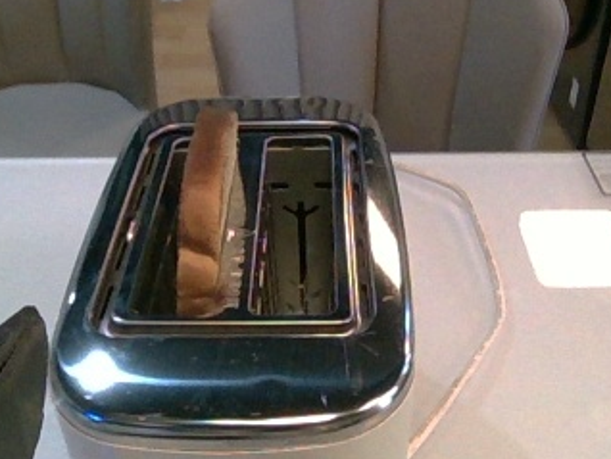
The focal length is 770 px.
How far does point (341,139) sit from the bread at (206,206)? Roughly is fine.
12 centimeters
Please determine whether point (145,337) is closer to the camera than point (352,185).
yes
What is the distance between the camera and point (588,329)? Roughly is fine.
58 centimeters
Check which of the bread at (206,206) and point (91,427) is farther from the camera.
the bread at (206,206)
